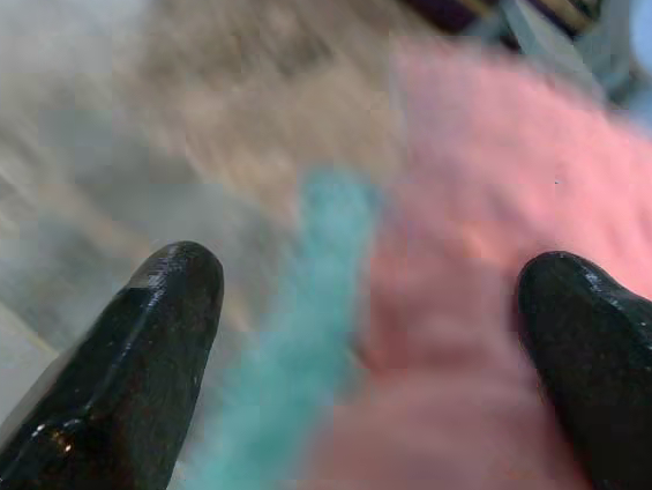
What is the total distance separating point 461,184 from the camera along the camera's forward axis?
12.6cm

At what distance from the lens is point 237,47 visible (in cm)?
93.3

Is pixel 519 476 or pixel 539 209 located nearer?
pixel 519 476

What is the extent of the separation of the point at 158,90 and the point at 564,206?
0.763 m

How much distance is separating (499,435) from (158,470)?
56mm

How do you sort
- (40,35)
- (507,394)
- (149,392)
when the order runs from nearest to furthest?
(149,392) → (507,394) → (40,35)

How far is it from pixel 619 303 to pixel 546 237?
0.130ft

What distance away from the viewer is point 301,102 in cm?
94.6

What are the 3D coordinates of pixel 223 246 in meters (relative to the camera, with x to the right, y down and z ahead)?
(-0.143, 0.002, 0.660)

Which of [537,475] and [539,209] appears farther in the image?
[539,209]

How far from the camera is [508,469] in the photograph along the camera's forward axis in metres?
0.075

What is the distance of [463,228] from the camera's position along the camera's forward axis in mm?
116

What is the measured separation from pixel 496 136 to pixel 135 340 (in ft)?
0.378

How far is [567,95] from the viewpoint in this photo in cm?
15.8

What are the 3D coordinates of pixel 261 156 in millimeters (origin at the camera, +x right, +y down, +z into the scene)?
(-108, -148, 791)

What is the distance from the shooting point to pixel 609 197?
0.408 feet

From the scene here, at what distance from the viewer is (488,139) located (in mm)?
138
